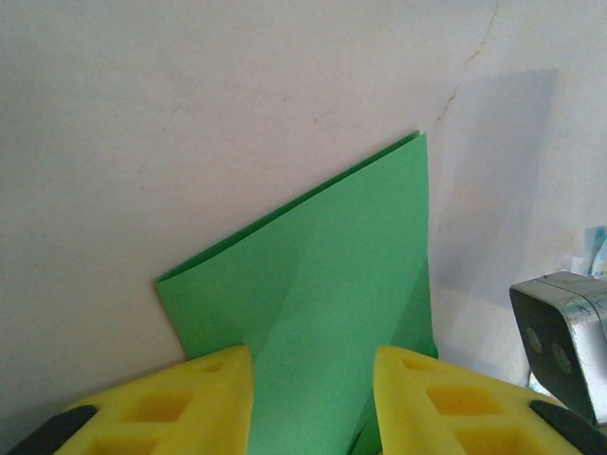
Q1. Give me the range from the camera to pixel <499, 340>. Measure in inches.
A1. 9.6 in

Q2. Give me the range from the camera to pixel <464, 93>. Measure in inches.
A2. 5.7 in

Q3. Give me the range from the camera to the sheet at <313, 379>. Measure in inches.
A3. 4.6 in

